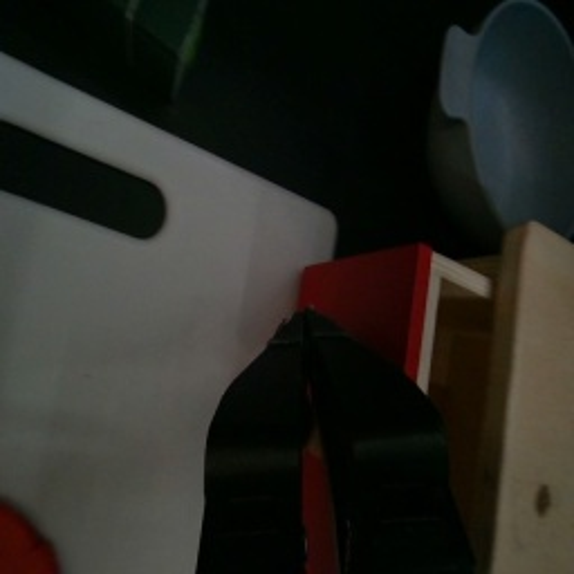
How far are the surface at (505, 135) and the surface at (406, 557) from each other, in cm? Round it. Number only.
28
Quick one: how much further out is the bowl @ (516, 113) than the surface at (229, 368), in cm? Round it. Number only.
8
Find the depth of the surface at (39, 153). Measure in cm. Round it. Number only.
15
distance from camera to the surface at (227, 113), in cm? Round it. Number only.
19
